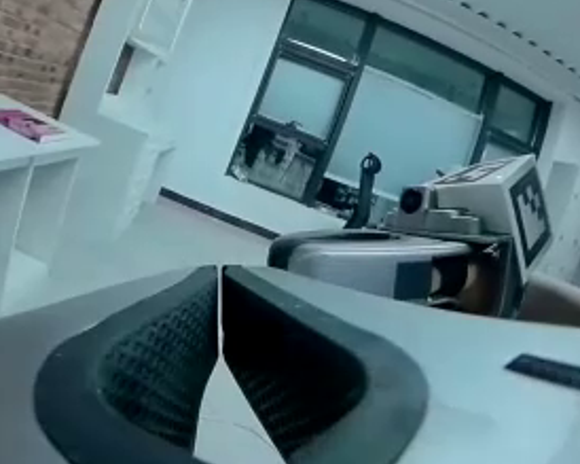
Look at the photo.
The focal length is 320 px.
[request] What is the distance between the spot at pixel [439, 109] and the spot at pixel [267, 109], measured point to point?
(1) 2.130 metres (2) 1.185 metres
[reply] 1
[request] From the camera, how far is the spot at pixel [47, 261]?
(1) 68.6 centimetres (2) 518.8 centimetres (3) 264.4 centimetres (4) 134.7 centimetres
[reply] 4
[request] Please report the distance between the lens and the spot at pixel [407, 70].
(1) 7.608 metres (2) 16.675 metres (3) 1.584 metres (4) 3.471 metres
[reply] 4
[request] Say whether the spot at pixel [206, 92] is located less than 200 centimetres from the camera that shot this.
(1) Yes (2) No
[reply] 2
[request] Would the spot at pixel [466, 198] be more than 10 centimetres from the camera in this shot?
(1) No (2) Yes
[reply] 2
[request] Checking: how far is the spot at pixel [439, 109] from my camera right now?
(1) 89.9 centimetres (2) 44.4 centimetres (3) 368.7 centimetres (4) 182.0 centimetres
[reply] 3
